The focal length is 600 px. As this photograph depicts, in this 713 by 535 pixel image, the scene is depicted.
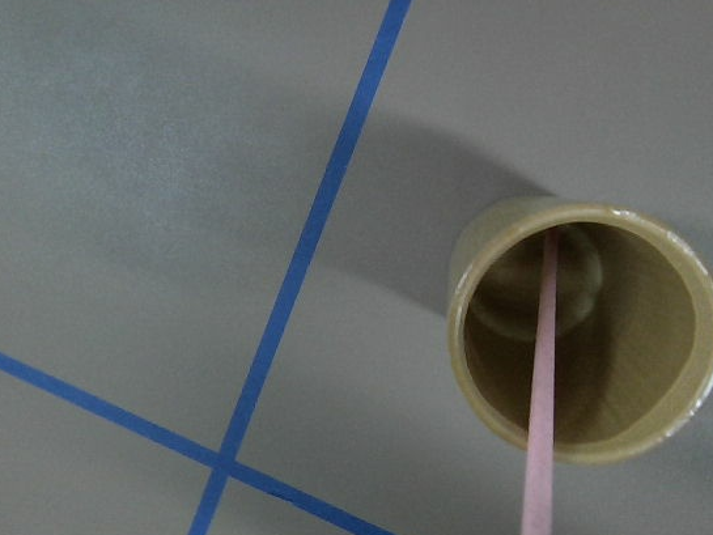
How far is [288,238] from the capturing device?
322 mm

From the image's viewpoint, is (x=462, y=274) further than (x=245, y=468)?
No

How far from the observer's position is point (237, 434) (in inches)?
13.43

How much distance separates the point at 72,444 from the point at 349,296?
0.613ft

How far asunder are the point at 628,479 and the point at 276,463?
186 millimetres

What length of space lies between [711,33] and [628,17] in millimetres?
38

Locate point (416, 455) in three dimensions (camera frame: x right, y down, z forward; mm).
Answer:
(32, 101, 327)

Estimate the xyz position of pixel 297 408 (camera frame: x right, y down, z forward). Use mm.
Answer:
(-32, 77, 334)

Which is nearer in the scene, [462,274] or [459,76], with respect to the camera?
[462,274]

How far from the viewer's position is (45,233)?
0.344 m

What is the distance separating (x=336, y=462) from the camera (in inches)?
13.16

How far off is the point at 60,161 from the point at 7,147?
1.31 inches

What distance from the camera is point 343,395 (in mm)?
329

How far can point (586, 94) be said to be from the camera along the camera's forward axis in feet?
0.950

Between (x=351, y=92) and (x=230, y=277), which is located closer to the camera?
(x=351, y=92)

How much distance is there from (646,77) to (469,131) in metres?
0.087

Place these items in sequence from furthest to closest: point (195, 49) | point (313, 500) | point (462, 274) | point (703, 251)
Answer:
point (313, 500), point (195, 49), point (703, 251), point (462, 274)

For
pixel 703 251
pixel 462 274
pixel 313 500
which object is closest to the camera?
pixel 462 274

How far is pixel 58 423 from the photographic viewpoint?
0.357 meters

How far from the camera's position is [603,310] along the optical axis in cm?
28.2

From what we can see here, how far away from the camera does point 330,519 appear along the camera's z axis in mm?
339

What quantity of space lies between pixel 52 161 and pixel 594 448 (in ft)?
1.007

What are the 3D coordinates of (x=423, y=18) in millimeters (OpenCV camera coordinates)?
(33, -124, 297)
